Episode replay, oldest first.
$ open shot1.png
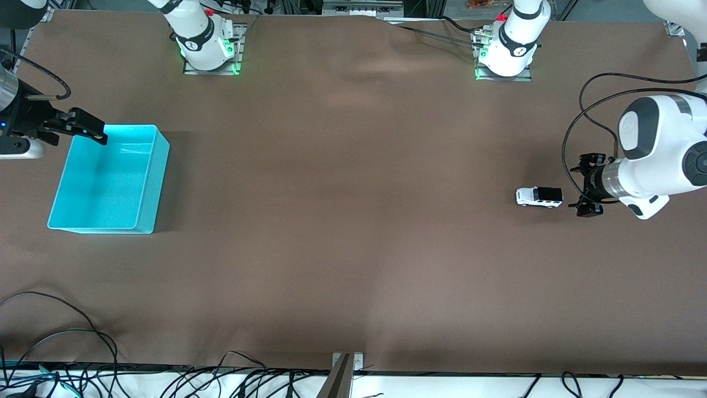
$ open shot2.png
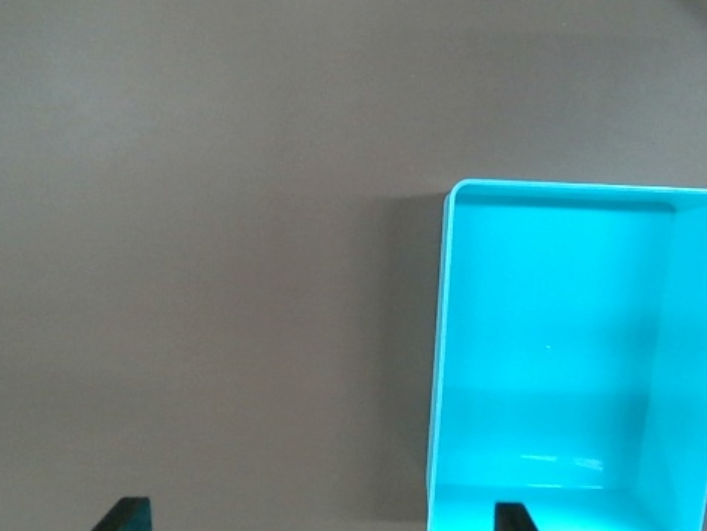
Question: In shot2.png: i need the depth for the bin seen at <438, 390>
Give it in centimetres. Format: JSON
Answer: {"result_cm": 47.7}

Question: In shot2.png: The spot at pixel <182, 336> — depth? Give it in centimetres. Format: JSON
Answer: {"result_cm": 57.3}

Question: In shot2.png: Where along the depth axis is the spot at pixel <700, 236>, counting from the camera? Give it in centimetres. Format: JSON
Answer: {"result_cm": 51.8}

